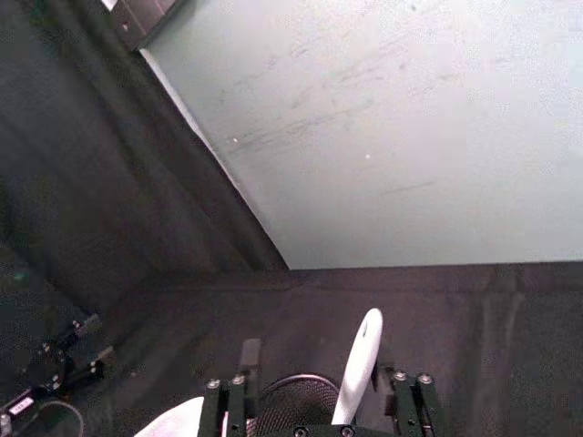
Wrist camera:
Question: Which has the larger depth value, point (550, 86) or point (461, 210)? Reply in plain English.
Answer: Point (461, 210), I'd say.

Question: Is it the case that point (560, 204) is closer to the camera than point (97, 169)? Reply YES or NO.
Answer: YES

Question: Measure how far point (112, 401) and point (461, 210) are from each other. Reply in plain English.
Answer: Somewhere around 70 cm.

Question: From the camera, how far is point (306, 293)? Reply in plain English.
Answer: 51 cm, roughly.

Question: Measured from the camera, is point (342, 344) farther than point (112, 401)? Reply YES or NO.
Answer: NO

